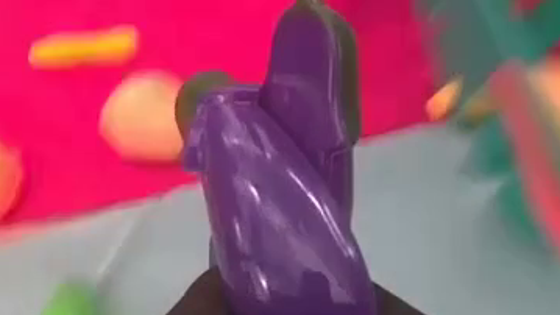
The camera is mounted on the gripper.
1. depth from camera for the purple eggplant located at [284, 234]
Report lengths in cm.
7.9 centimeters
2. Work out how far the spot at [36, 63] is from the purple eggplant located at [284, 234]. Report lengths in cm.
28.3 centimeters
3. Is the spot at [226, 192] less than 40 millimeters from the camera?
no
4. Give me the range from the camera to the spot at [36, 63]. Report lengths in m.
0.308 meters
